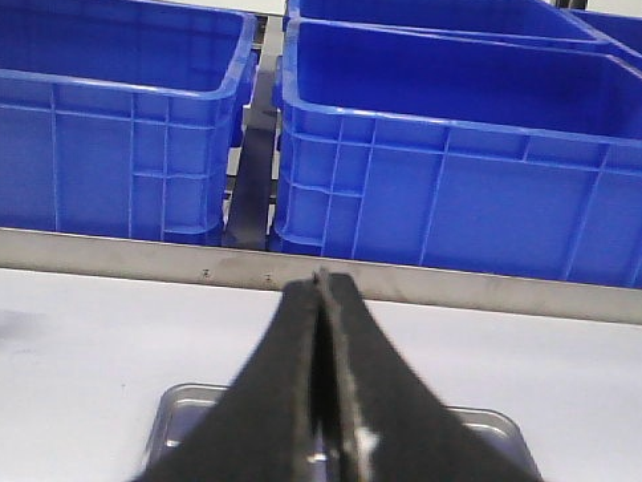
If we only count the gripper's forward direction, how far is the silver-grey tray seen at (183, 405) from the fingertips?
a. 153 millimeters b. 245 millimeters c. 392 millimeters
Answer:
b
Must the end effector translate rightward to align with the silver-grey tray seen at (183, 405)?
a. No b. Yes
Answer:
a
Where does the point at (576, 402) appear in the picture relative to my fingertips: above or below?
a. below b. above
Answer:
a
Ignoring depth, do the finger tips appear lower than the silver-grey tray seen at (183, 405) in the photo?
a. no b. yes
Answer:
a
